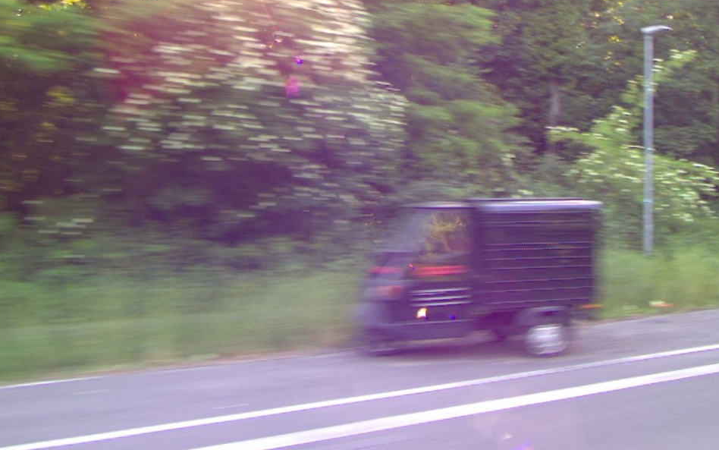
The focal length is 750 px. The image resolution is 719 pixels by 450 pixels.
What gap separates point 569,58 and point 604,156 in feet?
24.4

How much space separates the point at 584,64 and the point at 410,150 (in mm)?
9262

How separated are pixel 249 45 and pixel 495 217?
4624 millimetres

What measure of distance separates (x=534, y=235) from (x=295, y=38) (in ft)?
15.7

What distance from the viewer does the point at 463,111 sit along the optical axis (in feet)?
57.7

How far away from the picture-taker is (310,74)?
12.4 m

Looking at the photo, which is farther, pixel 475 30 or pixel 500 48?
pixel 500 48

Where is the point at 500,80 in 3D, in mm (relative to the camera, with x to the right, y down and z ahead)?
(5400, -5301, 28201)

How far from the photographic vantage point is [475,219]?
759 centimetres

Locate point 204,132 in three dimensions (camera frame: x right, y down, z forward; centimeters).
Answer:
(-231, -133, 1109)

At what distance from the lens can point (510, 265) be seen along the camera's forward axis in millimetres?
7402

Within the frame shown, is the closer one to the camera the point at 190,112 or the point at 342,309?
the point at 342,309

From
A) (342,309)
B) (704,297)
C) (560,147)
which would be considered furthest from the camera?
(560,147)

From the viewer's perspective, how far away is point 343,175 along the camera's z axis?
13297 mm

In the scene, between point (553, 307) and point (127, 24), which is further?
point (127, 24)

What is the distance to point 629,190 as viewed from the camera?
18395 mm

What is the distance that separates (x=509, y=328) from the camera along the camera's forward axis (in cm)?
878

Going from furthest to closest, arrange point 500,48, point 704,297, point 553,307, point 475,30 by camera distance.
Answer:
point 500,48 > point 475,30 > point 704,297 > point 553,307

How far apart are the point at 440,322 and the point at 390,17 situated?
918 centimetres

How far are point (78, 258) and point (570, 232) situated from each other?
772 cm

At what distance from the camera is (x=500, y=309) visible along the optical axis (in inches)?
321

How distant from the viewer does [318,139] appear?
1294cm

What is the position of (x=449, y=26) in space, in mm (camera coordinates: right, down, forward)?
(1977, -4191, 16203)
